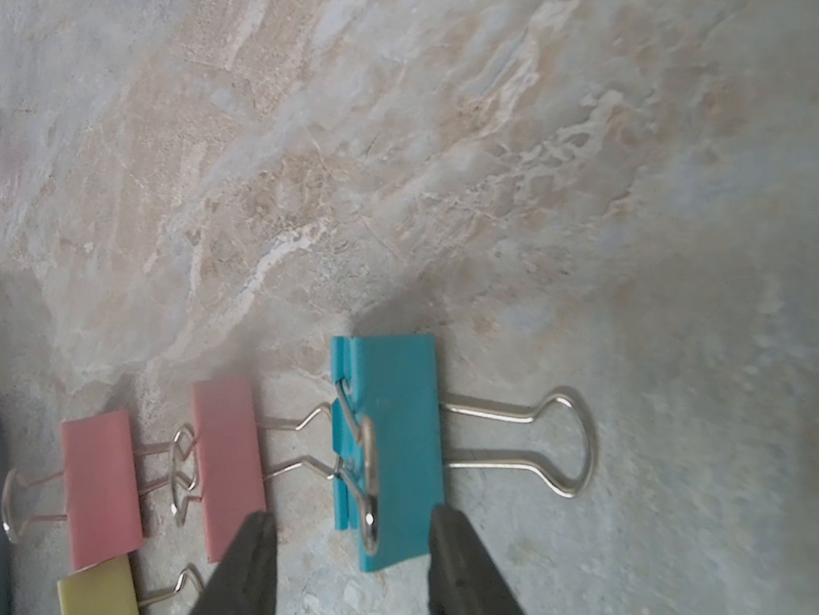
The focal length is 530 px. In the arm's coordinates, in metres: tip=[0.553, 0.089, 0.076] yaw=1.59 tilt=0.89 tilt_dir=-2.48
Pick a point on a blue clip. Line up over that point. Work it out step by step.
Blue clip: at (382, 368)
Spot straight below the gripper: (475, 479)
Error right in the image ≈ -0.013 m
Error up in the image ≈ 0.026 m
Image right, in the arm's axes = (cos(yaw), sin(yaw)) = (cos(1.59), sin(1.59)) = (-0.019, 1.000)
Image up, in the arm's axes = (-sin(yaw), cos(yaw)) = (-1.000, -0.019)
Move = error right * image right + error up * image up = -0.013 * (-0.019, 1.000) + 0.026 * (-1.000, -0.019) = (-0.026, -0.013) m
Goal = tip + move = (0.553, 0.089) + (-0.026, -0.013) = (0.527, 0.076) m
Length of the move = sqrt((-0.026)^2 + (-0.013)^2) = 0.029 m
Lined up before the move (within 0.02 m)? 0.029 >= 0.02, so no
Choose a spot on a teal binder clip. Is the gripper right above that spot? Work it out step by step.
Teal binder clip: at (387, 437)
Spot straight below the gripper: (475, 479)
Error right in the image ≈ -0.013 m
Error up in the image ≈ 0.011 m
Image right, in the arm's axes = (cos(yaw), sin(yaw)) = (cos(1.59), sin(1.59)) = (-0.019, 1.000)
Image up, in the arm's axes = (-sin(yaw), cos(yaw)) = (-1.000, -0.019)
Move = error right * image right + error up * image up = -0.013 * (-0.019, 1.000) + 0.011 * (-1.000, -0.019) = (-0.011, -0.013) m
Goal = tip + move = (0.553, 0.089) + (-0.011, -0.013) = (0.542, 0.076) m
Length of the move = sqrt((-0.011)^2 + (-0.013)^2) = 0.017 m
Lined up (within 0.02 m)? 0.017 < 0.02, so yes
